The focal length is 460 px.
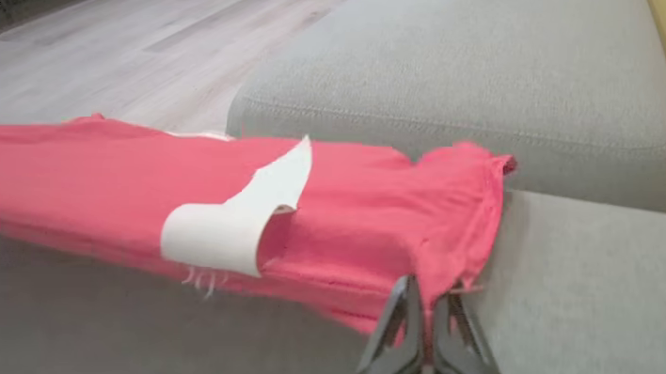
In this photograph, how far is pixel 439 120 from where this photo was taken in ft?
1.626

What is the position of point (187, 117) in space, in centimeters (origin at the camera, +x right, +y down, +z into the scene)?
(-37.5, -17.7, 135.4)

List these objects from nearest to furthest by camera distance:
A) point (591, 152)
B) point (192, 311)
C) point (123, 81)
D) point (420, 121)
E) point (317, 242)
point (317, 242), point (192, 311), point (591, 152), point (420, 121), point (123, 81)

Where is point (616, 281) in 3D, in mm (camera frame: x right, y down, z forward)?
(158, 51, 232)

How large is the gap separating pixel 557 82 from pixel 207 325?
450 mm

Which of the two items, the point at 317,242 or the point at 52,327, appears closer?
the point at 317,242

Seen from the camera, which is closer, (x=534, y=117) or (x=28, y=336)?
(x=28, y=336)

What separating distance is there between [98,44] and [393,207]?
78.39 inches

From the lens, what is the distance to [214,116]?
52.62 inches

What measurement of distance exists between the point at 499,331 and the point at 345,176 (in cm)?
11.4

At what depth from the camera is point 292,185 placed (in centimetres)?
24.2

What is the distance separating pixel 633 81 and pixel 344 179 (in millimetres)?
441

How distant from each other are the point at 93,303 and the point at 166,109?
1.218 metres

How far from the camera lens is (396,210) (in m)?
0.212

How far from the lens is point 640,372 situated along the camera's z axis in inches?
7.12

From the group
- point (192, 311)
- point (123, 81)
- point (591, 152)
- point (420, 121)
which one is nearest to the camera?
point (192, 311)

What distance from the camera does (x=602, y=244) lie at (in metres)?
0.262

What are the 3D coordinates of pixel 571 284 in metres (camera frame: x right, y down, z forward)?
(0.131, 0.053, 0.234)

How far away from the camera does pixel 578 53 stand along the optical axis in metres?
0.558

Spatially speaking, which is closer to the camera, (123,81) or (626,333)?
(626,333)

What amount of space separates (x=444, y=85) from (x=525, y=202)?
0.245 metres

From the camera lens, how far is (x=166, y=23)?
2.079 metres

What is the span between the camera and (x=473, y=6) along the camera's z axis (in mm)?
711
